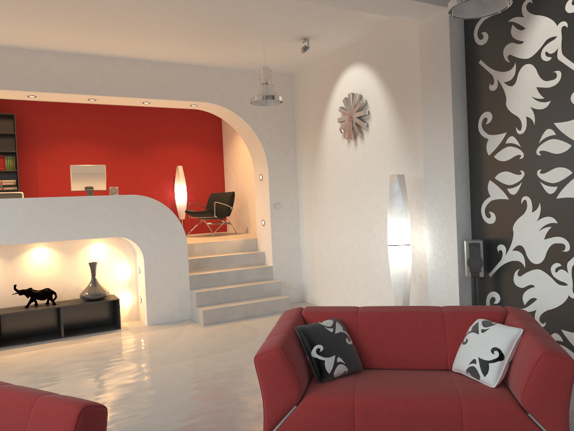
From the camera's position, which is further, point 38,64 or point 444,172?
point 38,64

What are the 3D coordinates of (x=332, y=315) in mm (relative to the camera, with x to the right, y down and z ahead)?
(327, 722, 3605)

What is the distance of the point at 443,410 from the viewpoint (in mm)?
2764

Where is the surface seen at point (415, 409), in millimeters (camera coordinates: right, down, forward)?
(720, 1089, 2794)

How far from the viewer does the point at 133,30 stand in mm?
5431

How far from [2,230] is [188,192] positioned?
4418 millimetres

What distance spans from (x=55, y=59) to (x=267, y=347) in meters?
4.87

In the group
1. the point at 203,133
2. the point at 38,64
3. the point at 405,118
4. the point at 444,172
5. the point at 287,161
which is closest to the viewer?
the point at 444,172

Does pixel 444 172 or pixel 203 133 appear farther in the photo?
pixel 203 133

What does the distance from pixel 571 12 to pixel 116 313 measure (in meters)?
5.99

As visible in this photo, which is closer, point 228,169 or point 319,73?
point 319,73

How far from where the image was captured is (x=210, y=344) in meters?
5.54

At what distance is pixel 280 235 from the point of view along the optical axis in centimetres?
755

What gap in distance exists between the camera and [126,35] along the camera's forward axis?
558cm

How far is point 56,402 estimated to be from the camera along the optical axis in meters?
2.25

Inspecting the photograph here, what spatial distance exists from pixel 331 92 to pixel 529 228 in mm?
3421

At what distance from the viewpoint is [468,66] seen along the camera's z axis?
4755 millimetres

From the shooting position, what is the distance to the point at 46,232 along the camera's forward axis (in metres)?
6.00

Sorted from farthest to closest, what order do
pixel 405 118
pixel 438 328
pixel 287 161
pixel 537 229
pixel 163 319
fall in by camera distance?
1. pixel 287 161
2. pixel 163 319
3. pixel 405 118
4. pixel 537 229
5. pixel 438 328

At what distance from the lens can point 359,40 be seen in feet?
20.1

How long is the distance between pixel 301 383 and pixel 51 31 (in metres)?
4.63

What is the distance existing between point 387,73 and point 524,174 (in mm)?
2149

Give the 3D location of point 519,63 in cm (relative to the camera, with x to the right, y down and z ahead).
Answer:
(200, -131, 428)
